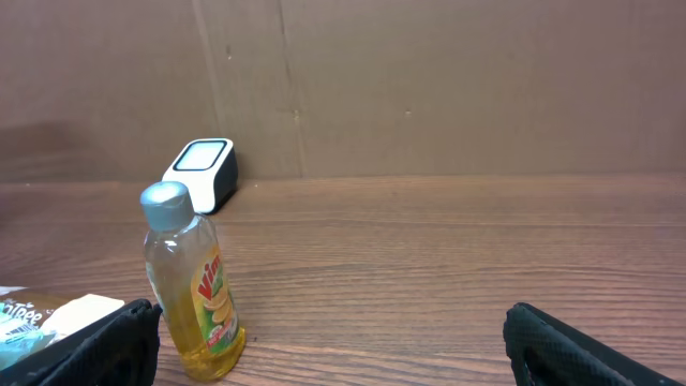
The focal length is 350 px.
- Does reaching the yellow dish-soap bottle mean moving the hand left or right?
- Left
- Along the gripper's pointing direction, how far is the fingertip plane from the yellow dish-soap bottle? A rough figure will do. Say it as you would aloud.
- One hundred twenty-eight millimetres
